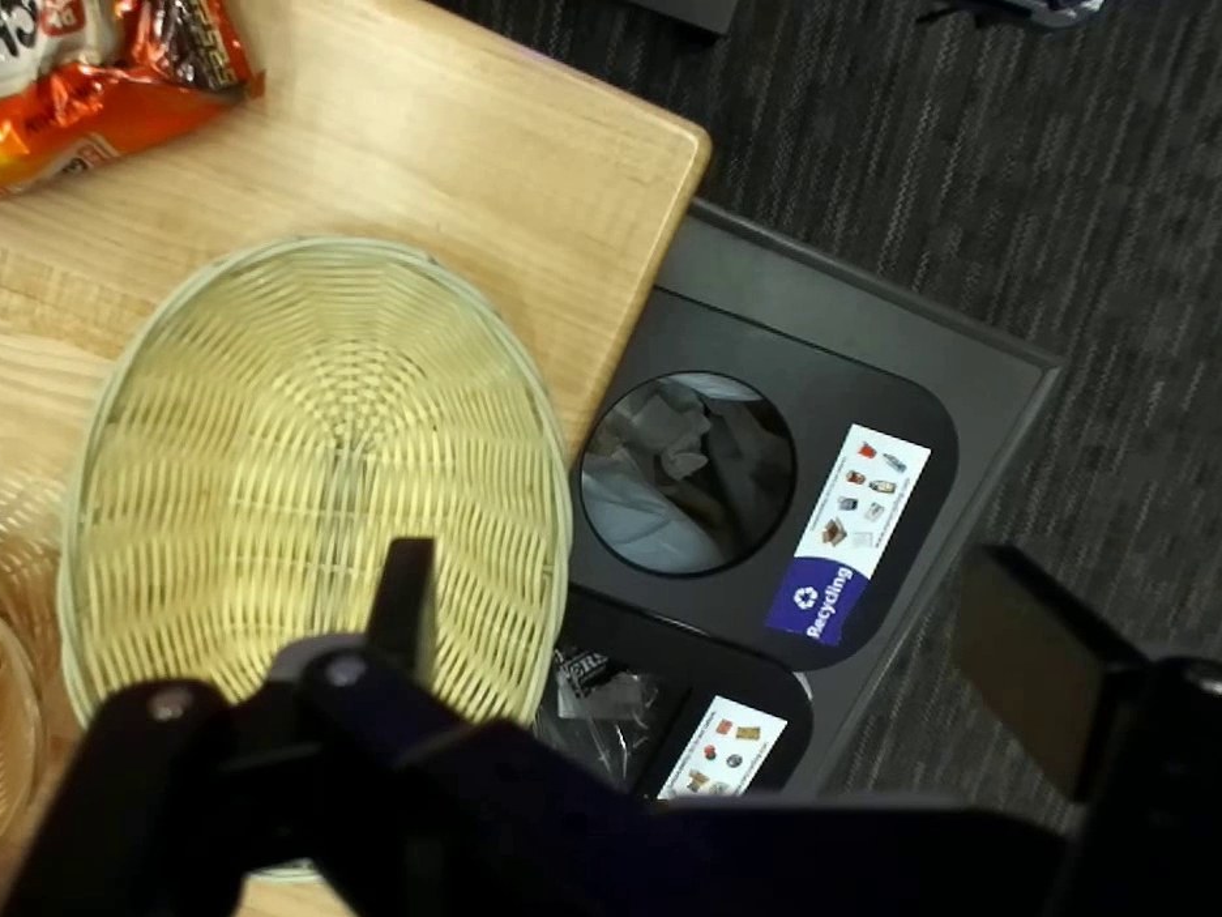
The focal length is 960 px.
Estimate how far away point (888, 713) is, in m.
1.511
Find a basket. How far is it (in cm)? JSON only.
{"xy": [328, 422], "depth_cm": 35.2}
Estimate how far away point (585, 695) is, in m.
0.929
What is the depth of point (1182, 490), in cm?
141.3
